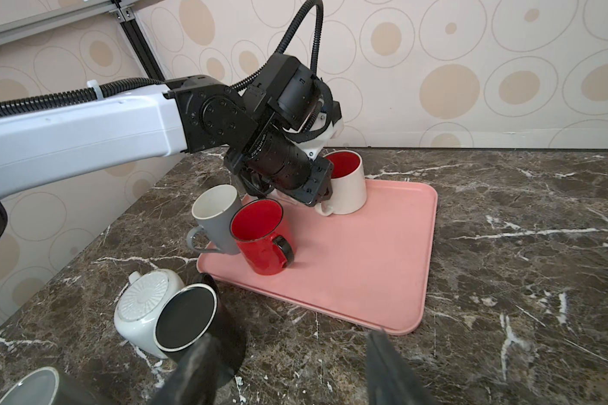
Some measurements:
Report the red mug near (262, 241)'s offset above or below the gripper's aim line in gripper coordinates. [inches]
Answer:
6.6 in down
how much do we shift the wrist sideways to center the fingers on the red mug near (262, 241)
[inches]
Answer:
1.7 in left
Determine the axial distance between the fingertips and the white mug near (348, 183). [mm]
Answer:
373 mm
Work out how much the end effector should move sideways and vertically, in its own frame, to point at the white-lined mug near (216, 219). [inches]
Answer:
4.7 in left / 6.5 in down
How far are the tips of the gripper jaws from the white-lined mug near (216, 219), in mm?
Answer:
385 mm
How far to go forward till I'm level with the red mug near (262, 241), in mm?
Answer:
276 mm
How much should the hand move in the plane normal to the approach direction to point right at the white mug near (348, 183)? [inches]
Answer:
3.7 in right / 5.0 in down
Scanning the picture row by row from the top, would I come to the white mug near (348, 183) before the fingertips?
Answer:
yes
